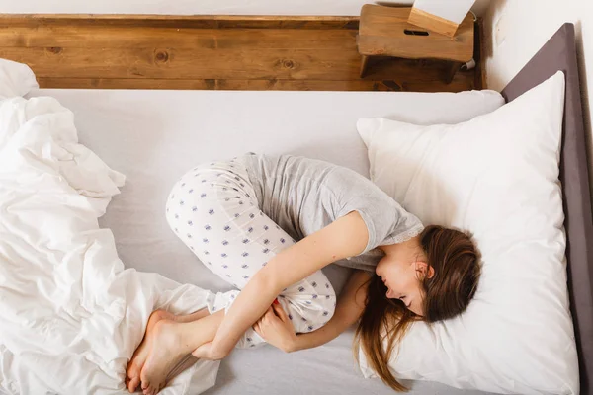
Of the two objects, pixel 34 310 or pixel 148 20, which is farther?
pixel 148 20

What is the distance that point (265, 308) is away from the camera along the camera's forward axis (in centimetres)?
113

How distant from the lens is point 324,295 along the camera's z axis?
1203 millimetres

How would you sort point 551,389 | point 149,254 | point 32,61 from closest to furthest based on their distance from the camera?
point 551,389 < point 149,254 < point 32,61

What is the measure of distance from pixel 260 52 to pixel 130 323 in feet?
3.85

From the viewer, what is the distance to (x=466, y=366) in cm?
114

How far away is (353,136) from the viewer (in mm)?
1463

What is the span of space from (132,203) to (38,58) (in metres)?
0.91

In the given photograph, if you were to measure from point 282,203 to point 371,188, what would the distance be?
0.81 ft

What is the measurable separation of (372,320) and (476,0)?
127cm

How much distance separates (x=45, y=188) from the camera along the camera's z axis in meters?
1.22

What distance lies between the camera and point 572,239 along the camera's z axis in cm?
111

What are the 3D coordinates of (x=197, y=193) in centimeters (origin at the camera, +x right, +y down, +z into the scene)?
(-25, -1, 119)

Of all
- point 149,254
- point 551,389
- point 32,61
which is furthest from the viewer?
point 32,61

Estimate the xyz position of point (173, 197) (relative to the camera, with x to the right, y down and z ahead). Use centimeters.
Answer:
(-32, 0, 125)

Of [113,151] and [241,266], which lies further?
[113,151]

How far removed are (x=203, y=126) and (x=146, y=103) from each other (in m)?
0.20

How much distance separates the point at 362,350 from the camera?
1220 millimetres

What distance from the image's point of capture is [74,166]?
1287 millimetres

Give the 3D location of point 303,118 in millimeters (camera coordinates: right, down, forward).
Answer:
(23, -248, 1483)

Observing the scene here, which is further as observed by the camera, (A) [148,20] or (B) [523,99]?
(A) [148,20]

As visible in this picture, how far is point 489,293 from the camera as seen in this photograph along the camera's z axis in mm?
1131

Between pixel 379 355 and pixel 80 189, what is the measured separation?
90cm
